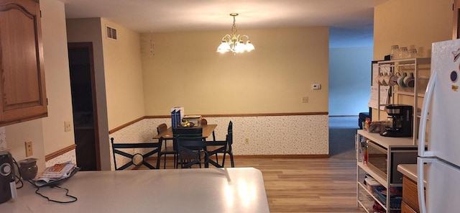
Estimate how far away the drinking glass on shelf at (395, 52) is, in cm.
335.5
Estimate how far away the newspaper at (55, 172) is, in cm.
208.8
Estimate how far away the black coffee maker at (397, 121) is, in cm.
287.7
